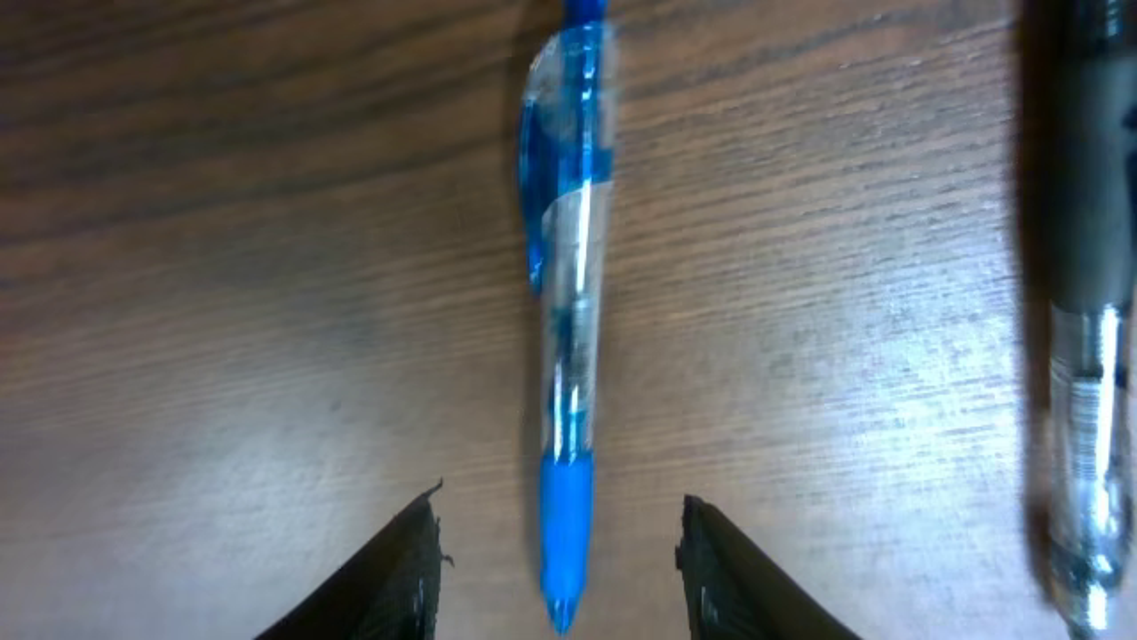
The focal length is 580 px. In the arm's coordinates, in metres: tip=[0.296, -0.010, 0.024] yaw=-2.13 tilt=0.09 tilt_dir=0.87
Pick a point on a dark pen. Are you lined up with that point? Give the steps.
Dark pen: at (1081, 356)
Spot straight below the gripper: (574, 435)
Offset right in the image ≈ 0.090 m
Offset up in the image ≈ 0.023 m
Image right, in the arm's axes = (cos(yaw), sin(yaw)) = (cos(-2.13), sin(-2.13)) = (-0.531, -0.848)
Image up, in the arm's axes = (-sin(yaw), cos(yaw)) = (0.848, -0.531)
Move = offset right × image right + offset up × image up = 0.090 × (-0.531, -0.848) + 0.023 × (0.848, -0.531) = (-0.028, -0.089) m
New position = tip + move = (0.296, -0.010) + (-0.028, -0.089) = (0.268, -0.099) m
Distance to move = √((-0.028)² + (-0.089)²) = 0.093 m
Lined up (within 0.02 m)? 0.093 ≥ 0.02, so no
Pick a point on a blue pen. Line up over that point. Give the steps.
Blue pen: at (567, 338)
Spot straight below the gripper: (574, 435)
Offset right in the image ≈ -0.002 m
Offset up in the image ≈ 0.021 m
Image right, in the arm's axes = (cos(yaw), sin(yaw)) = (cos(-2.13), sin(-2.13)) = (-0.531, -0.848)
Image up, in the arm's axes = (-sin(yaw), cos(yaw)) = (0.848, -0.531)
Move = offset right × image right + offset up × image up = -0.002 × (-0.531, -0.848) + 0.021 × (0.848, -0.531) = (0.019, -0.009) m
New position = tip + move = (0.296, -0.010) + (0.019, -0.009) = (0.315, -0.019) m
Distance to move = √(0.019² + (-0.009)²) = 0.021 m
Lined up before the move (within 0.02 m)? 0.021 ≥ 0.02, so no
